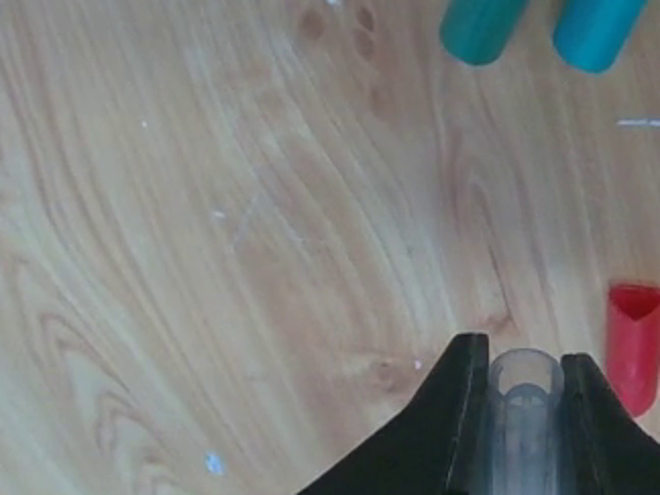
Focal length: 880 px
| the spot at column 62, row 310 camera distance (m) | 0.255 |
| the spot at column 467, row 422 depth value (m) | 0.103 |
| the spot at column 483, row 82 camera distance (m) | 0.168 |
| distance from camera to the spot at column 284, row 314 (m) | 0.225 |
| range to the spot at column 251, row 166 (m) | 0.202 |
| the spot at column 646, row 351 distance from viewpoint (m) | 0.181 |
